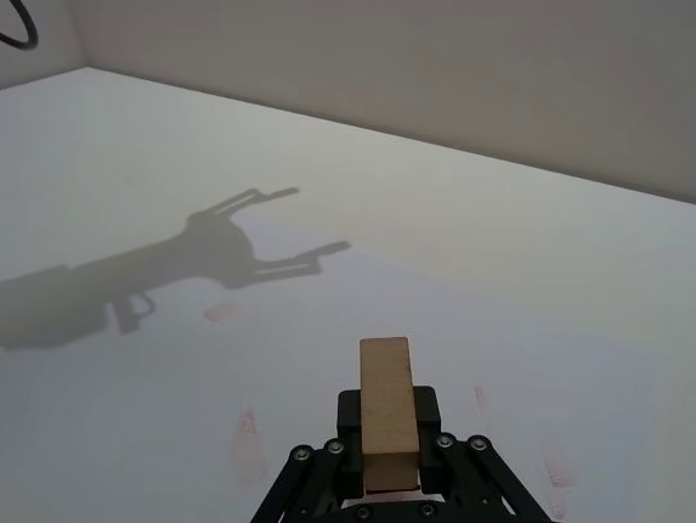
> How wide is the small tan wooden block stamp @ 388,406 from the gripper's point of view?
19 millimeters
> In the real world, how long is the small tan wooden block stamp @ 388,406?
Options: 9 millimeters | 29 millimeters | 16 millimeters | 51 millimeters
51 millimeters
